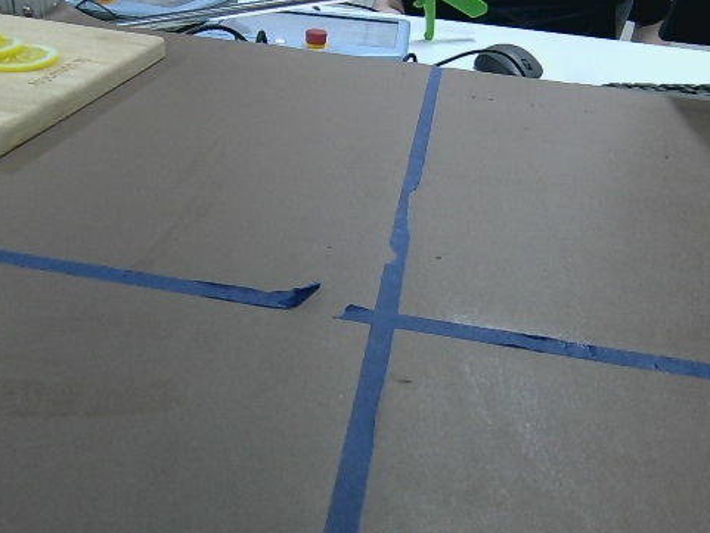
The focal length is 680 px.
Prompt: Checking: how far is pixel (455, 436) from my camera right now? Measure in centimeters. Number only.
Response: 24.4

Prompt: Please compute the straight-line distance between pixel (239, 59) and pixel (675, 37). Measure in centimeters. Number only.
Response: 41.6

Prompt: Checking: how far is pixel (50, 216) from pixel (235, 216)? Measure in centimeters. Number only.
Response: 9.3

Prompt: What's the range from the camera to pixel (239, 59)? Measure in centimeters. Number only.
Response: 59.9

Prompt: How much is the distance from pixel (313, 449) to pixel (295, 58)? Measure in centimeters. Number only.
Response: 45.9

